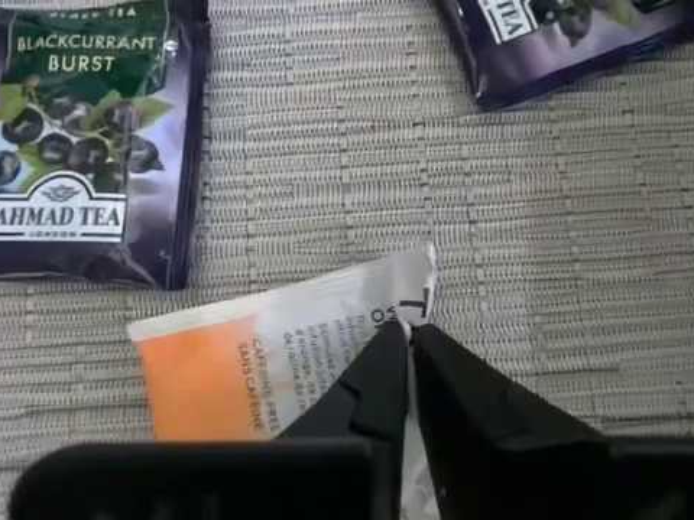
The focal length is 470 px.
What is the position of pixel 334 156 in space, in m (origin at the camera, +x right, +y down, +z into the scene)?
(-0.003, -0.023, 0.107)

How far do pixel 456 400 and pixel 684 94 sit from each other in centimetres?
9.6

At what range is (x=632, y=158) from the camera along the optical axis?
0.102 meters

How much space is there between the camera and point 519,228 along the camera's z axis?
0.099 meters

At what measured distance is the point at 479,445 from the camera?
6.1 cm

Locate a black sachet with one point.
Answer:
(61,137)

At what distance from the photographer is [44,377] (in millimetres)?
101

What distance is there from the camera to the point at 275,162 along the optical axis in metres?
0.107

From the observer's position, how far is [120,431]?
98mm

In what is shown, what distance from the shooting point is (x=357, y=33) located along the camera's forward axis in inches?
4.39

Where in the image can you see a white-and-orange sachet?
[263, 363]

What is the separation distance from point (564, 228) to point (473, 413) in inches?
2.11

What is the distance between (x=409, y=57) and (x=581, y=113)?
42mm

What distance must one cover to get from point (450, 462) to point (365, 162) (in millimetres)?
65

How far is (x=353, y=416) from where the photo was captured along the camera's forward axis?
0.206 ft

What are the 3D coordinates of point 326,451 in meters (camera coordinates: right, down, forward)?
(-0.002, 0.014, 0.035)
